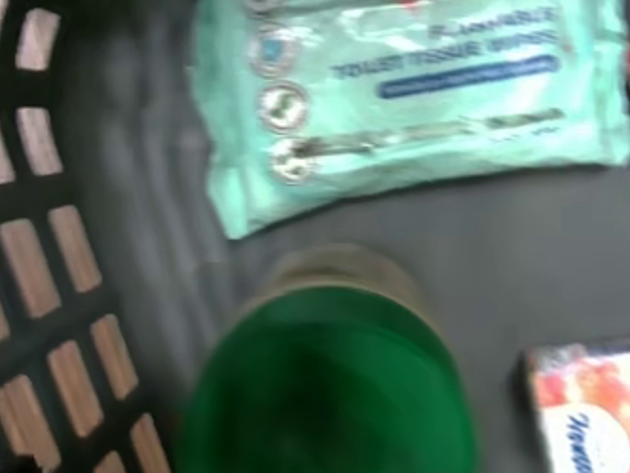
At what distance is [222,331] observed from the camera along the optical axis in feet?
0.712

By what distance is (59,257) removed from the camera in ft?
0.593

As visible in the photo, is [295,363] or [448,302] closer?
[295,363]

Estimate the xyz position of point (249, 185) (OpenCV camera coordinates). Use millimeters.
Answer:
(-19, -15, 185)

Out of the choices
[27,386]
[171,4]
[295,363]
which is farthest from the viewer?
[171,4]

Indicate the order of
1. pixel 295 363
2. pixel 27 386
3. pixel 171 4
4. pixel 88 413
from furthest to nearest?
1. pixel 171 4
2. pixel 88 413
3. pixel 27 386
4. pixel 295 363

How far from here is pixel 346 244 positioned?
0.688ft

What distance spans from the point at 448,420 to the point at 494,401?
10.4 cm

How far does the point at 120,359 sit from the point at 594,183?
0.164 m

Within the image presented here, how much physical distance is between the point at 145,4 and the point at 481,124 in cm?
10.9

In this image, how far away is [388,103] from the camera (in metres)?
0.173

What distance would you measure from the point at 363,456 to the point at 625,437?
0.111 meters

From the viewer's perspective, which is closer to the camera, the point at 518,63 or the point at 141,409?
the point at 518,63

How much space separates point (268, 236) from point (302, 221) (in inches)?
0.50

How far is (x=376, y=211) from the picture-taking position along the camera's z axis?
20.6cm

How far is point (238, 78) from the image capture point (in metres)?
0.175

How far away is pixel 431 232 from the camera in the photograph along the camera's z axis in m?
0.206

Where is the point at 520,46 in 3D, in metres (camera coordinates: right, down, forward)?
(0.056, -0.051, 0.165)

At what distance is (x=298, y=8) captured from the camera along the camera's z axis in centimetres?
16.9

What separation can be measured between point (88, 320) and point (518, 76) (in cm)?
14.2

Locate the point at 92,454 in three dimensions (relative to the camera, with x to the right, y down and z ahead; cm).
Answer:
(-6.1, 6.0, 17.2)

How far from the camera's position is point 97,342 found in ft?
0.615
